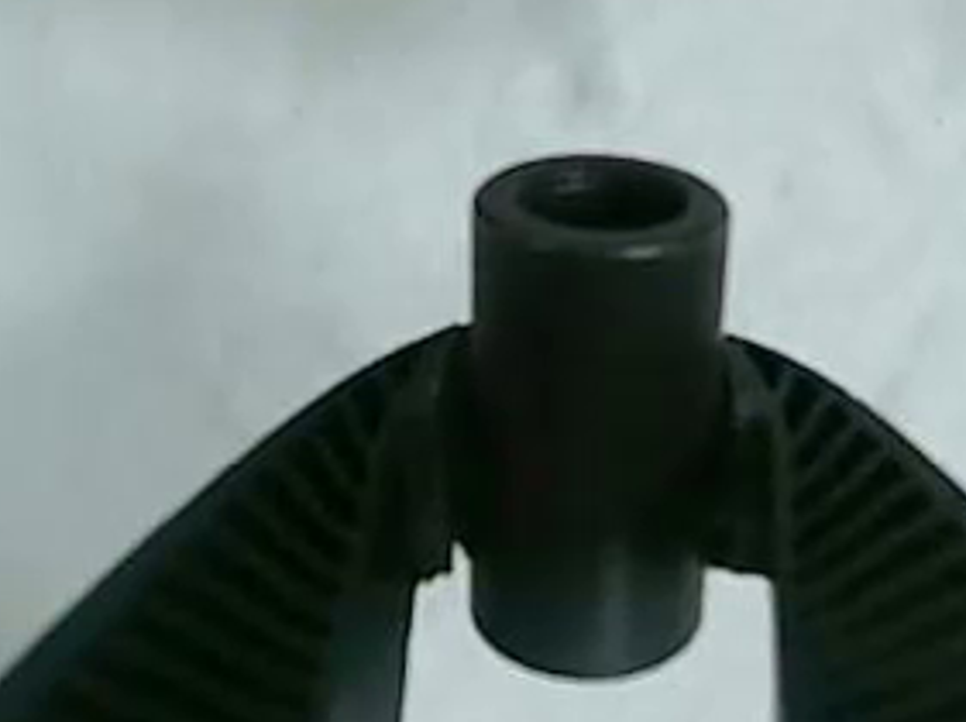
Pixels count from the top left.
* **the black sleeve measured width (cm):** 2.0
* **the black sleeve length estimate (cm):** 4.1
